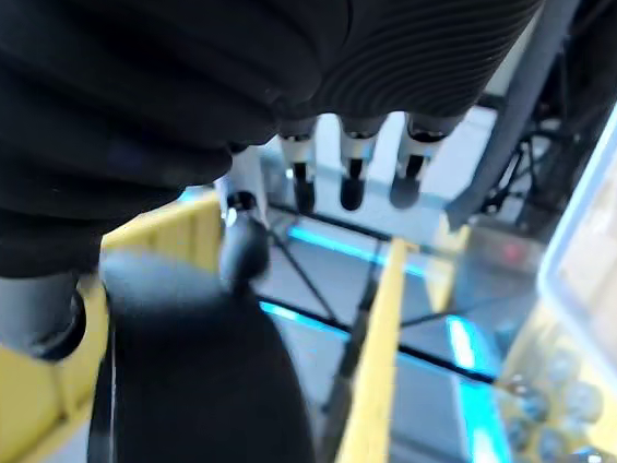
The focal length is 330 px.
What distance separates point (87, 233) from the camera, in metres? 0.063m
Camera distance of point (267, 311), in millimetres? 98mm
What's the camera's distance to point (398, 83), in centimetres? 7.4cm
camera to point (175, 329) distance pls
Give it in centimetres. 8.7cm
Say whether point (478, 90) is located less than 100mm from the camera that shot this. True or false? true
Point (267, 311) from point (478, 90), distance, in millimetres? 80mm
